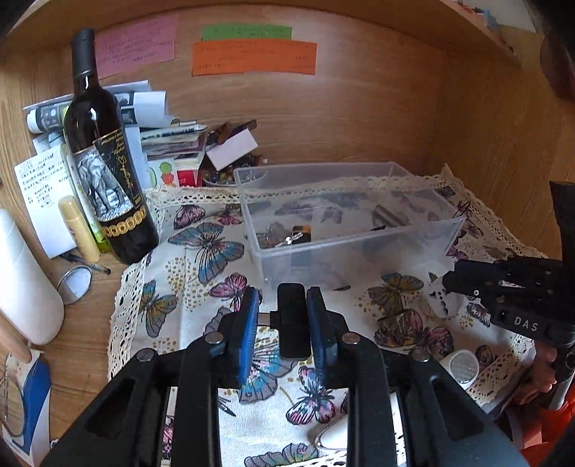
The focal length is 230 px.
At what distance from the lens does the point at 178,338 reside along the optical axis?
172 millimetres

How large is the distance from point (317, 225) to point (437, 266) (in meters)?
0.178

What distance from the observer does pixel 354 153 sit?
0.454m

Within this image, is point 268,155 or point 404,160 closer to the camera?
point 268,155

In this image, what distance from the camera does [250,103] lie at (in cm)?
34.4

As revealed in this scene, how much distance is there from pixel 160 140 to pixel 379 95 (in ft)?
1.329

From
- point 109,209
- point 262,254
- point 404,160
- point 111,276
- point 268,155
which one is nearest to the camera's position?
point 262,254

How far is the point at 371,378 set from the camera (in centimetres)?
5.3

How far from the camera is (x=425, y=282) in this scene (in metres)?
0.239

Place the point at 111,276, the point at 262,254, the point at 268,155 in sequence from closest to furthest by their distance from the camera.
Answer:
the point at 262,254 < the point at 111,276 < the point at 268,155

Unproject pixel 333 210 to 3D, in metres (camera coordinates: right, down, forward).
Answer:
(0.070, -0.035, 0.348)

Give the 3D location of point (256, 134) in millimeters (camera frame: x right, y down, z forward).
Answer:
(-54, -177, 382)

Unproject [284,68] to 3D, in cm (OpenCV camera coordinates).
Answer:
(-0.4, -27.7, 31.7)

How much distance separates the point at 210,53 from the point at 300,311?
0.383 metres

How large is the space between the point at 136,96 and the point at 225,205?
195 millimetres

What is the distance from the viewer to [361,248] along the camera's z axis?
0.195 metres

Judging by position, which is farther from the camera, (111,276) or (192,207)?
(192,207)

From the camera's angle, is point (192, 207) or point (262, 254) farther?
point (192, 207)

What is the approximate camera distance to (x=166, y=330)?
0.177 metres

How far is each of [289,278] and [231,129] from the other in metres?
0.242

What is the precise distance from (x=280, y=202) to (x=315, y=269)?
177 mm

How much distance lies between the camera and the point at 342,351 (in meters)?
0.069

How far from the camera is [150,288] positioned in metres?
0.214
